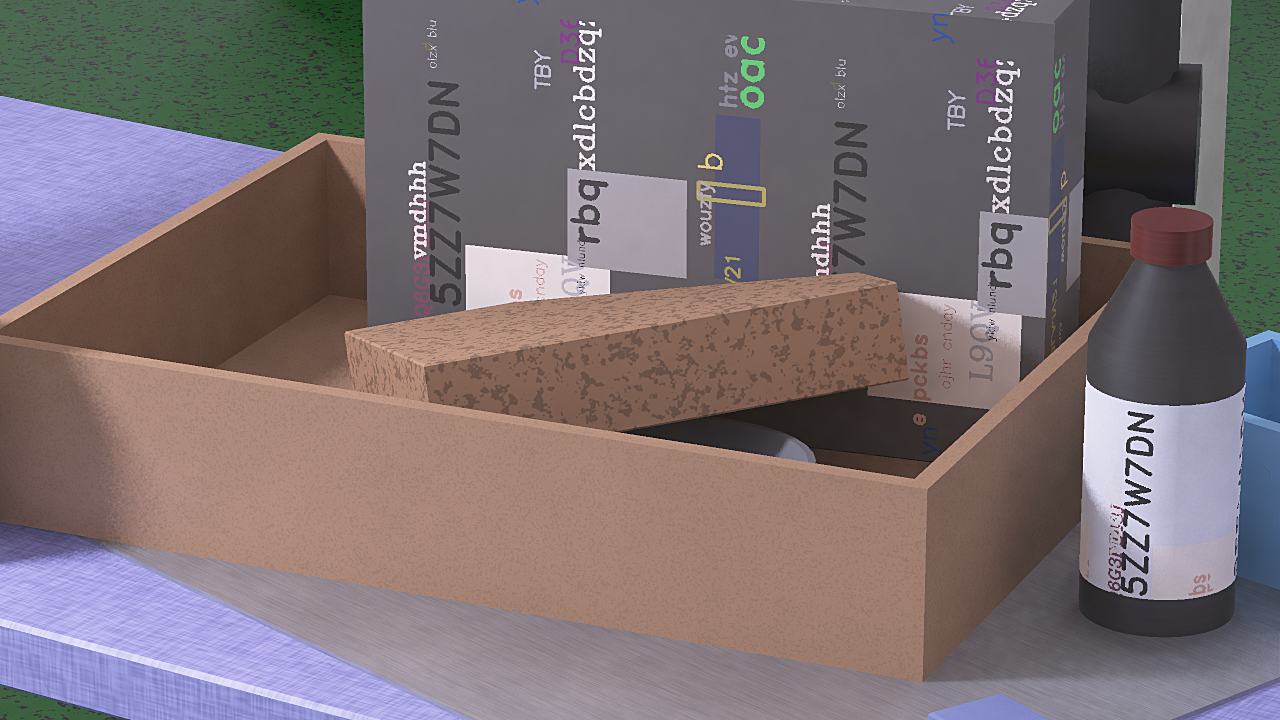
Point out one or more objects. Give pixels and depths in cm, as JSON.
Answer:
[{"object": "bottle", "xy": [1163, 439], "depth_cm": 179.6}]

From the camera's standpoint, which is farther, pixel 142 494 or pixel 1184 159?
pixel 1184 159

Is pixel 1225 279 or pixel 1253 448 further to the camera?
pixel 1225 279

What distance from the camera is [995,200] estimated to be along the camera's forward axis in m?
1.939

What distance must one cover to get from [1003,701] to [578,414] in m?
0.274

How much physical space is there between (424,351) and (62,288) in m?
0.158

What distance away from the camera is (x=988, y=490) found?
1821 millimetres

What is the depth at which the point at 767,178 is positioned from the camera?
6.456ft

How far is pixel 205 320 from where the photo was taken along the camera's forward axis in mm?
2076

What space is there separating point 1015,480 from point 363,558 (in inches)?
9.79

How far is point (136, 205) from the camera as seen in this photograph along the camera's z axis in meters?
2.319

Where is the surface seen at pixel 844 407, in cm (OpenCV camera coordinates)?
(8.3, 1.9, 198.9)

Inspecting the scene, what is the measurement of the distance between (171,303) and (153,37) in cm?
294.3

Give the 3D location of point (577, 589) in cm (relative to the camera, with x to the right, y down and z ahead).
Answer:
(-2.3, 8.6, 182.9)

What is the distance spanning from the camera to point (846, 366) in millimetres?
1924

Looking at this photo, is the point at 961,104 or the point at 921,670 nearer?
the point at 921,670

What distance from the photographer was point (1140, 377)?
1.790 metres

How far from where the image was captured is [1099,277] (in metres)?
2.026
